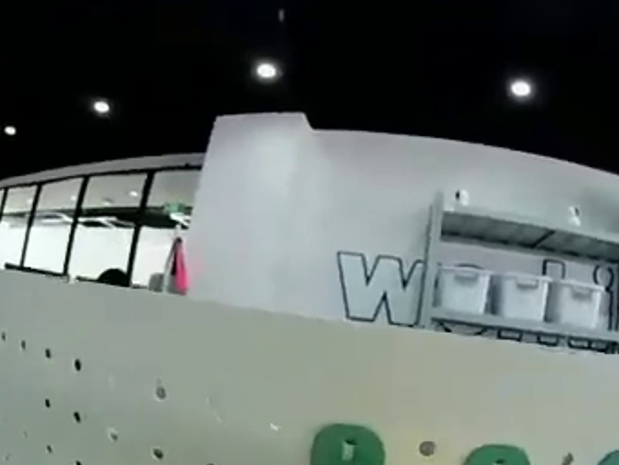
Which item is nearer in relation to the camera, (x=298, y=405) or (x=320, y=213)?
(x=298, y=405)

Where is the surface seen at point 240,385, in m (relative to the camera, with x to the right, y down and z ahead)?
(-0.025, 0.053, 0.125)

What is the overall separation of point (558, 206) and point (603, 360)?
2.847 m

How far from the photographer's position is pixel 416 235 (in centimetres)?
254.2

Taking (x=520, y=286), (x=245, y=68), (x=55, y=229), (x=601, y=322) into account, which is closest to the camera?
(x=520, y=286)

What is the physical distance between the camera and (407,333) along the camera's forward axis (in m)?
0.116

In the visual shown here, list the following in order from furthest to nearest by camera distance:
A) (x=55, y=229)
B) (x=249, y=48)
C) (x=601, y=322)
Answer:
(x=55, y=229) → (x=249, y=48) → (x=601, y=322)

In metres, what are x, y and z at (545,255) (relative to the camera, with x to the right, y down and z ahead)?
(1.622, 0.093, 2.307)

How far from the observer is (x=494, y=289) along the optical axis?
75.47 inches

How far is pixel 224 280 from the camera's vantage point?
2555 millimetres

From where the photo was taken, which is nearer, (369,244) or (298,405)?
(298,405)

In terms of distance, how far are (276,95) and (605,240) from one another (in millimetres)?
2613

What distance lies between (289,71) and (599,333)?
108.71 inches

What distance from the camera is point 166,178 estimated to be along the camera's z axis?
3.722m

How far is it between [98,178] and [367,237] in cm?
330.3

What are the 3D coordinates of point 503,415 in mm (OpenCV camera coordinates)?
(63, 57, 102)

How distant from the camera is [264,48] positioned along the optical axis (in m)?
2.677

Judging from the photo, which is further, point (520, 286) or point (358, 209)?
point (358, 209)

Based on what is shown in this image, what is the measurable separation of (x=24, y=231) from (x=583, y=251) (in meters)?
6.143

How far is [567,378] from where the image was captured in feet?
0.325

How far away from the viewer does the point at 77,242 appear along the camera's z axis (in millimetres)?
3946

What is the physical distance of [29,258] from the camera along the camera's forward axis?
4.147 m

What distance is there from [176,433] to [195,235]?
8.746 ft
